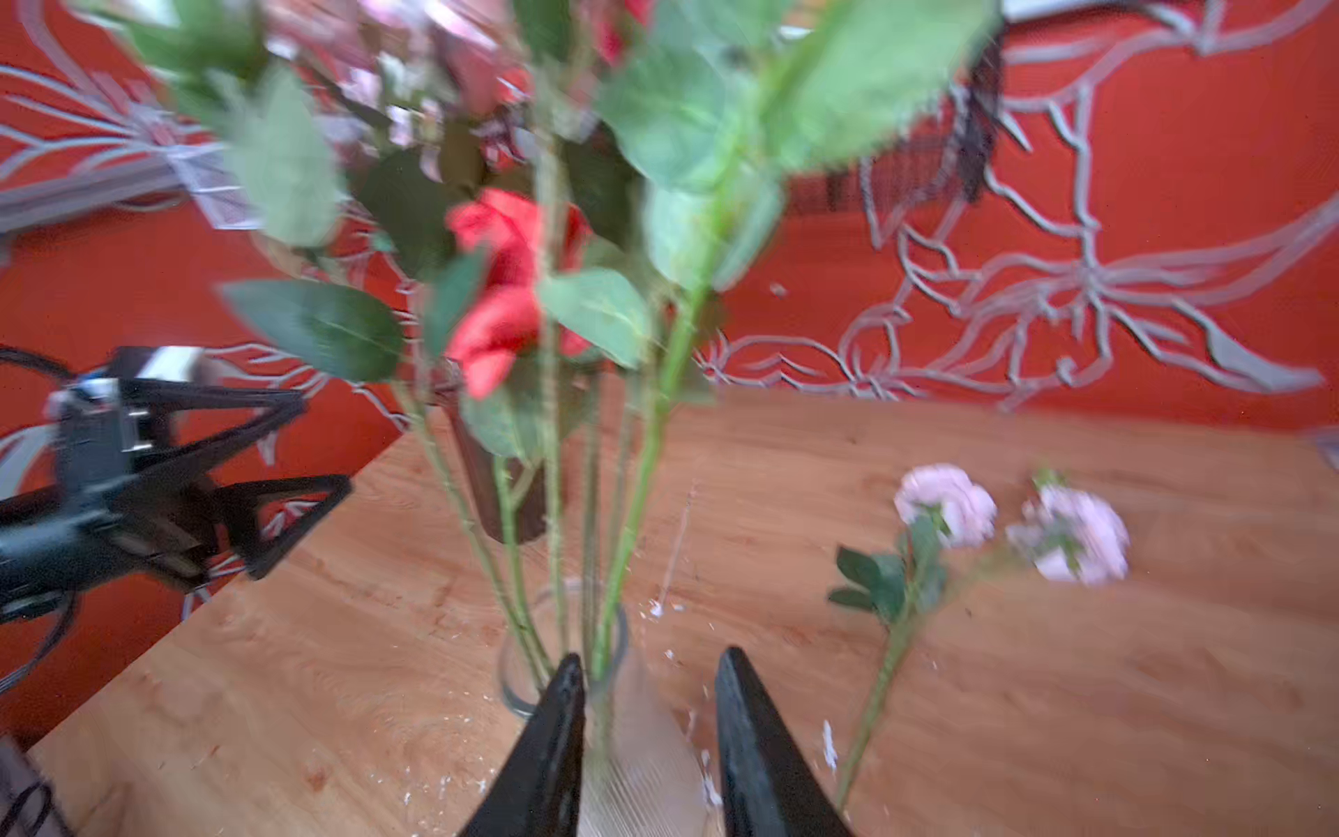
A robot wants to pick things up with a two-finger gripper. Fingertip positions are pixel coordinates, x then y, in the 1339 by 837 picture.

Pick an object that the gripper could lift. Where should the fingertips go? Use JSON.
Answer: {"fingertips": [[1020, 520], [1129, 541]]}

